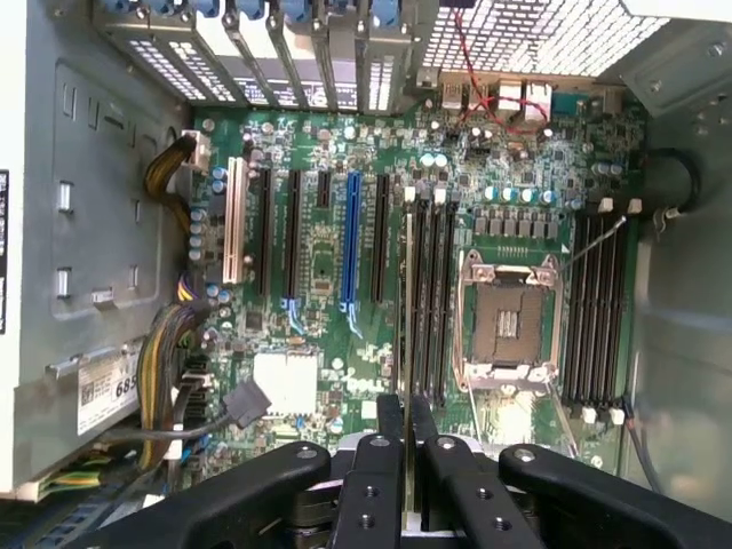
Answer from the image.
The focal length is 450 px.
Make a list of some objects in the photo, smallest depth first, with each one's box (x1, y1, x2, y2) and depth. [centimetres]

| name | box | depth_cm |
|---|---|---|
| black yellow cable bundle | [137, 301, 210, 471] | 23.9 |
| black yellow cable bundle | [144, 135, 197, 234] | 24.7 |
| black yellow cable bundle | [41, 455, 112, 495] | 25.5 |
| black cable connector | [185, 299, 213, 324] | 25.5 |
| black cable connector | [223, 377, 271, 429] | 26.1 |
| black yellow cable bundle | [177, 273, 199, 303] | 28.3 |
| green motherboard | [189, 94, 645, 479] | 31.9 |

